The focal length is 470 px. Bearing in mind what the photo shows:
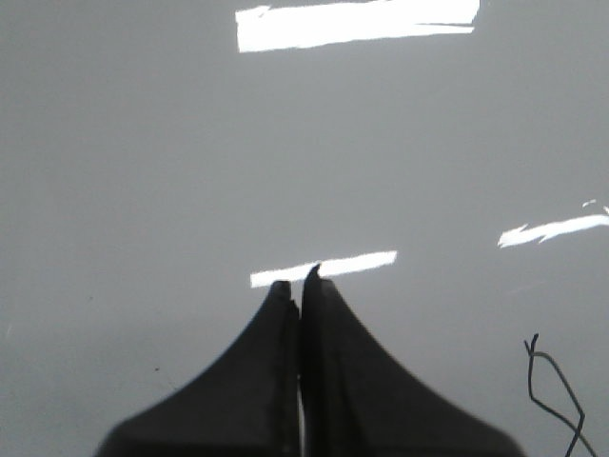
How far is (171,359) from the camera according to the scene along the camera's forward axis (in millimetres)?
338

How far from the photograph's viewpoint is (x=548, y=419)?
0.372 meters

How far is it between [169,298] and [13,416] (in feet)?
0.409

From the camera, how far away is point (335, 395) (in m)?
0.073

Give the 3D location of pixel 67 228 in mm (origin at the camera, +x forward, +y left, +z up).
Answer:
(342, 173, -15)

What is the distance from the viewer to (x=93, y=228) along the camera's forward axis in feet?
1.130

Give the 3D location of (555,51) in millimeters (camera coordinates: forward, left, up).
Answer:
(432, -230, 143)

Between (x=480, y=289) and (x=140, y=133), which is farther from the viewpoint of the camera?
(x=480, y=289)

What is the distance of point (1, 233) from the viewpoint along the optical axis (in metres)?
0.334

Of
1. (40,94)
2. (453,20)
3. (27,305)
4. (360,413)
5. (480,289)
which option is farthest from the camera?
(453,20)

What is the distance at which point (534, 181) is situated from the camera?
40.7 cm

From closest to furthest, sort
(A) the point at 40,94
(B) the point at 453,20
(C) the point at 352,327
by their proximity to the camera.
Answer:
1. (C) the point at 352,327
2. (A) the point at 40,94
3. (B) the point at 453,20

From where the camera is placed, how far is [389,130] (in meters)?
0.395

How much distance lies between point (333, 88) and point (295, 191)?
95 millimetres

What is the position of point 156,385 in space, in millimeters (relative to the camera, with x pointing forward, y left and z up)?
(333, 105, -126)

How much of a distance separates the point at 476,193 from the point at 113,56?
0.315 m

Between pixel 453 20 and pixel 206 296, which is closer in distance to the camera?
pixel 206 296

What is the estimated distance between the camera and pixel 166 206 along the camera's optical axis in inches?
14.00

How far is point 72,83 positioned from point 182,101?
8.2 cm

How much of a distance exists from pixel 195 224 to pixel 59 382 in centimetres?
14.1

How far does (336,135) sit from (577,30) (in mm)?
257

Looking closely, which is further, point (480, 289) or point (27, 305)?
point (480, 289)

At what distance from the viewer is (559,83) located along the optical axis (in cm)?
42.8
